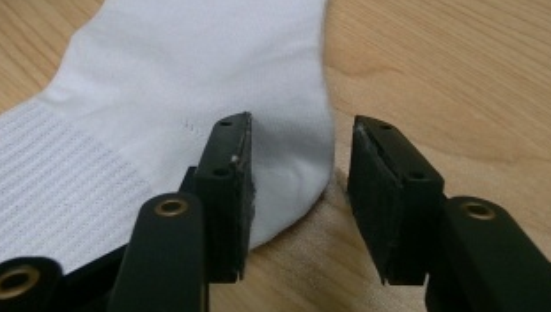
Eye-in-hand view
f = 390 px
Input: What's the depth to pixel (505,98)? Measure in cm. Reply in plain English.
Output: Measured from the camera, pixel (505,98) is 12.7 centimeters away.
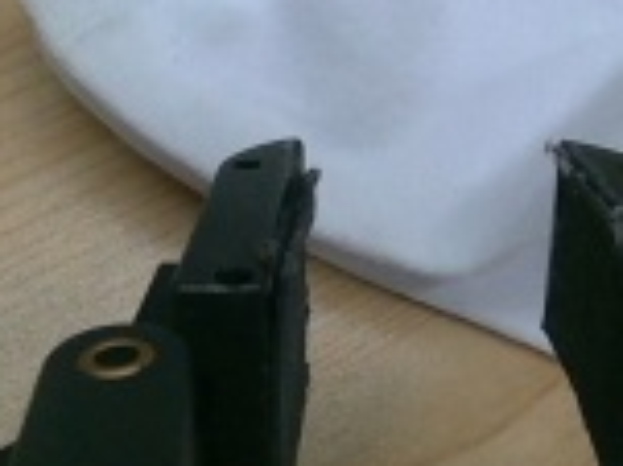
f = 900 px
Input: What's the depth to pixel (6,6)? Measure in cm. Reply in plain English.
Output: Measured from the camera, pixel (6,6) is 15.8 centimeters away.
